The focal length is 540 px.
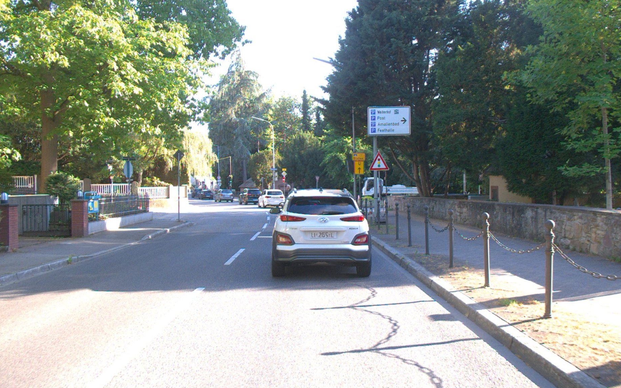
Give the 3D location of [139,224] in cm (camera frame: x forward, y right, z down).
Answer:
(2436, -767, 131)

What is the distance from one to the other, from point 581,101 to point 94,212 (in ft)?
52.6

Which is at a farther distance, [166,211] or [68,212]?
[166,211]

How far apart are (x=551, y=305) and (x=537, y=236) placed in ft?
25.0

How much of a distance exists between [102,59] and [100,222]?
554 cm

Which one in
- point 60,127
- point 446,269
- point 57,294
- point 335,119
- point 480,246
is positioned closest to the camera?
point 57,294

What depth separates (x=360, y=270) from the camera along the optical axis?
9849mm

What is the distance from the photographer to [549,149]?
19488 millimetres

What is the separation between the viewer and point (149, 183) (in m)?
46.7

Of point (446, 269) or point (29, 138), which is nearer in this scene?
point (446, 269)

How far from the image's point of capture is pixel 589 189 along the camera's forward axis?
19.8 m

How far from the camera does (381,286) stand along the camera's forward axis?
8.90 m

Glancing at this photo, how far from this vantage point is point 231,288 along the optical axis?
864 centimetres

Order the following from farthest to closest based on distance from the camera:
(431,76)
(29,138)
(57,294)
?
(29,138) → (431,76) → (57,294)

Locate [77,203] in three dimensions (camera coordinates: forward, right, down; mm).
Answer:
(18242, -7821, 311)

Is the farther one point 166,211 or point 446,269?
point 166,211

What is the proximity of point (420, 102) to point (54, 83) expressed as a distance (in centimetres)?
1799

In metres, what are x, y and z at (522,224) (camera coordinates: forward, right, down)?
(14.73, 5.78, 0.80)

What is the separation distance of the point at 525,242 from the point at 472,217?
5.64 metres

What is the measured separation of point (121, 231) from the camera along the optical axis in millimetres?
20584

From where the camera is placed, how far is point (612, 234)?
1006 centimetres

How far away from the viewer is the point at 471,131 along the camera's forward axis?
23753 millimetres

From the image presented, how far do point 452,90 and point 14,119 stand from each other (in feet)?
58.7
